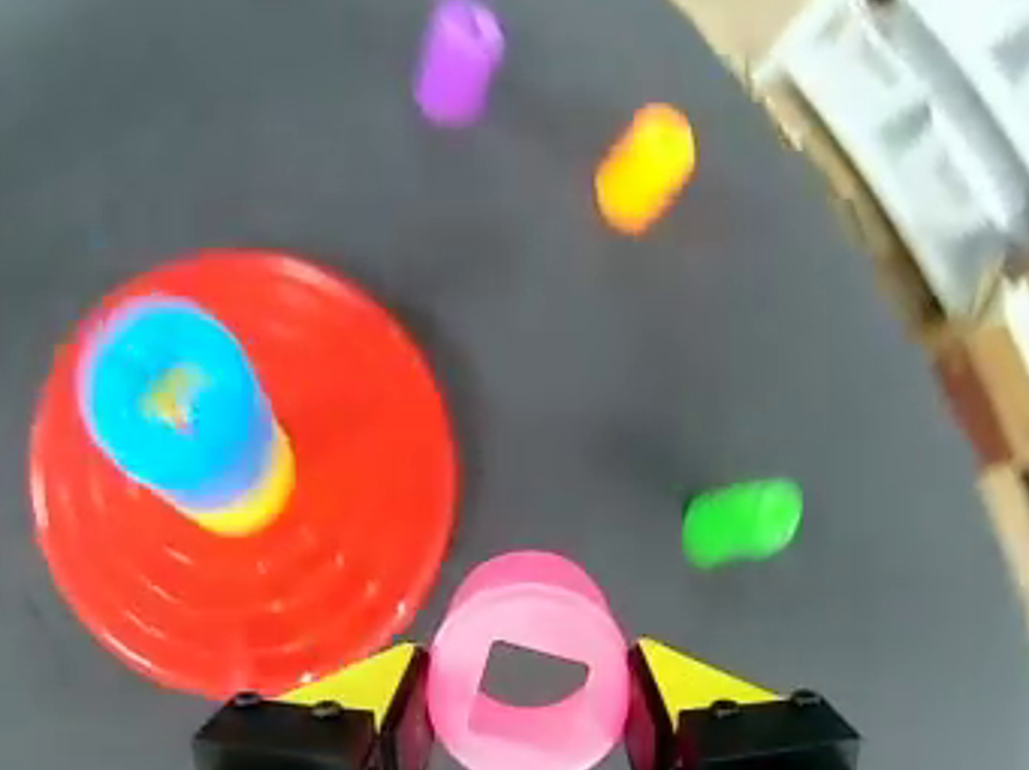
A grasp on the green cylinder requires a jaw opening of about 3.2 cm.
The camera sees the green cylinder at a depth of 25.5 cm.
